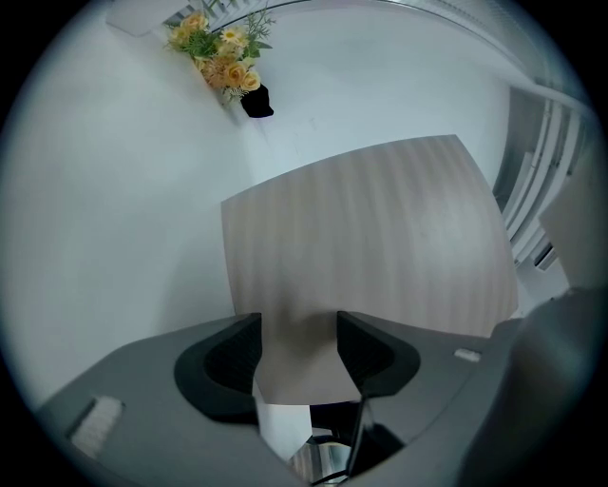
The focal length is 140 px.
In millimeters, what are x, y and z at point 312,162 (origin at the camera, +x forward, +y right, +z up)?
(592, 30, 354)

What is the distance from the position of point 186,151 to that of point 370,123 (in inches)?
27.25

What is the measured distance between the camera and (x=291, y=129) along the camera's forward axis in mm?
493

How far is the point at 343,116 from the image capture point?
1.533ft

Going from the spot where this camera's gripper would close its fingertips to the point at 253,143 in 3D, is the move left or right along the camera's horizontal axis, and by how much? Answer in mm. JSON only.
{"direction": "left", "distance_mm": 153}

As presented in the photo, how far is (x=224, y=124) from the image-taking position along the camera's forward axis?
0.202 m

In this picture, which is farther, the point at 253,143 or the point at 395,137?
the point at 395,137

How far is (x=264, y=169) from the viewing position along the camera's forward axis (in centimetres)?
39.1

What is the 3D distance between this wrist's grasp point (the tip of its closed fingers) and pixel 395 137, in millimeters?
805

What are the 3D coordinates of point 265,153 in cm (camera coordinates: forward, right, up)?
(44.3, -13.9, 30.5)

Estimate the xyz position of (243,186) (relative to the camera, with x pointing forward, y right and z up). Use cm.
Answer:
(23.9, -11.2, 9.9)

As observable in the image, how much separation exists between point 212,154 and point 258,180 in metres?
0.163

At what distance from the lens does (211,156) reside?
160mm

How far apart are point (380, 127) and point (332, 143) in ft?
0.771

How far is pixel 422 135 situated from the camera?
19.91 inches

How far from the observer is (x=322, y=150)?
0.564m

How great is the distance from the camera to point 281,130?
1.615ft

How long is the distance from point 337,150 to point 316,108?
0.198m

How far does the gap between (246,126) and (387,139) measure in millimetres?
608

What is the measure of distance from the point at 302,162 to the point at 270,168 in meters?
0.201

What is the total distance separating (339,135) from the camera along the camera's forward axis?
20.57 inches
